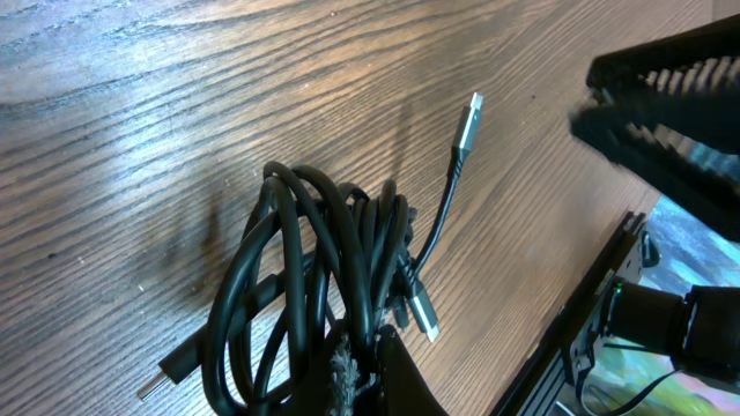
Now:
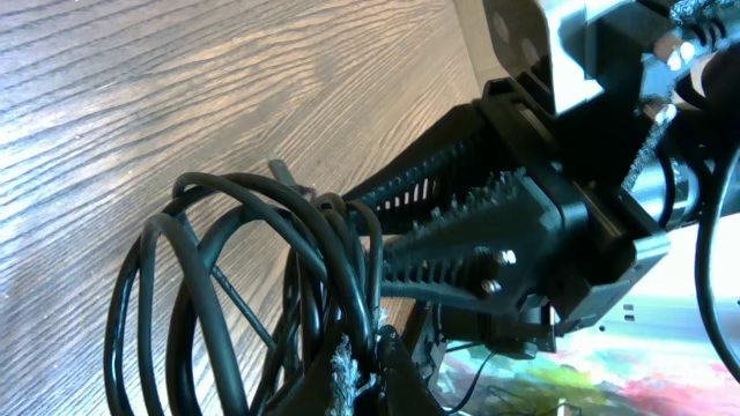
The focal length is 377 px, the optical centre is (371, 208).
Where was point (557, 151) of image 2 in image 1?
out of view
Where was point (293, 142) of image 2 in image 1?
[515, 68]
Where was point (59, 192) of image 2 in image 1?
[309, 73]
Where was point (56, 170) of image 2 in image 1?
[310, 47]
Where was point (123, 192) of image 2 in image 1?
[359, 87]
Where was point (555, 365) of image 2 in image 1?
[686, 392]
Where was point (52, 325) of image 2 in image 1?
hidden
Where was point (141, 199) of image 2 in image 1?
[373, 99]
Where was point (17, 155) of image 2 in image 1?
[283, 24]
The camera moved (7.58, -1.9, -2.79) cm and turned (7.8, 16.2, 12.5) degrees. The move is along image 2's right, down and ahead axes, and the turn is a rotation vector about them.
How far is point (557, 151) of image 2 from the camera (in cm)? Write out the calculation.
Same point in image 1: out of view, so can't triangulate
Estimated depth ≈ 14.0 cm
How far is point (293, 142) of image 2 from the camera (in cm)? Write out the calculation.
Same point in image 1: (515, 68)
Lens distortion: small
Without the rotation = (515, 68) rotated by (-7.8, -16.2, -12.5) degrees = (375, 116)
Shift in x = 375 − 293 = 82 px
Pixels from centre = 375 − 371 = 4 px
Depth = (focal length × move right − pixels from centre × move ahead) ÷ shift = (377 × 7.58 − 4 × (-2.79)) ÷ 82 = (2857.66 − (-11.16)) ÷ 82 = 2868.82 ÷ 82 = 35.0 cm
